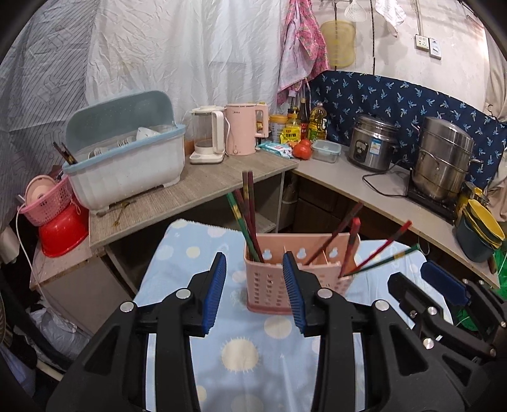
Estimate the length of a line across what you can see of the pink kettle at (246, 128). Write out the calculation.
Physical span ≈ 17.1 cm
Opposite edges: (229, 129), (268, 128)
Span in the image = √((268 − 229)² + (129 − 128)²) = 39 px
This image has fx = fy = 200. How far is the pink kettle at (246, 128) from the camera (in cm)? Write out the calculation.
Depth = focal length × physical span / span in the image = 200 × 17.1 / 39 = 87.7 cm
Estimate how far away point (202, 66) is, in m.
0.68
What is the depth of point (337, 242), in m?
0.31
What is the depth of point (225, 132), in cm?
76.9
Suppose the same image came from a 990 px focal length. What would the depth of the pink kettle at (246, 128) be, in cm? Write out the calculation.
Depth = focal length × physical span / span in the image = 990 × 17.1 / 39 = 434.1 cm
